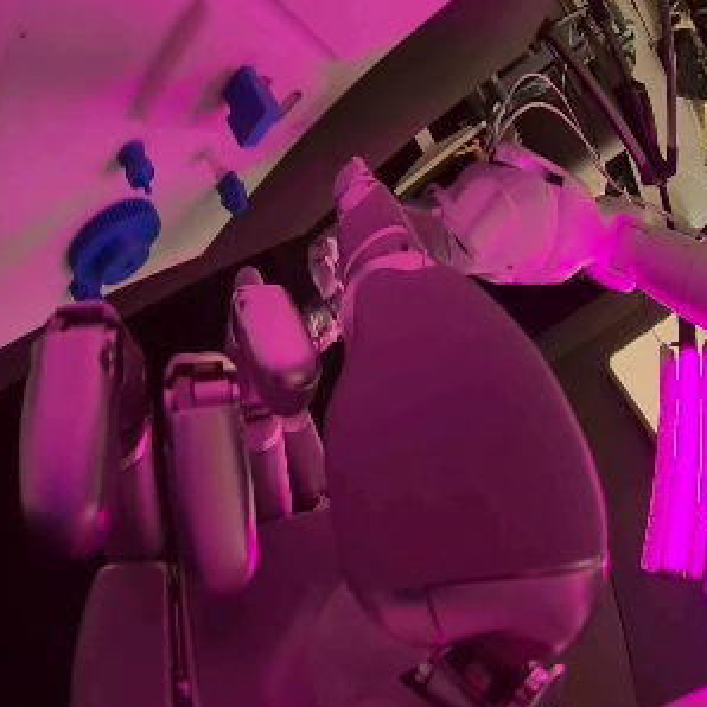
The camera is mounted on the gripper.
- gear in frame: Y
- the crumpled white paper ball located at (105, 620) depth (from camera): can't see any crumpled white paper ball
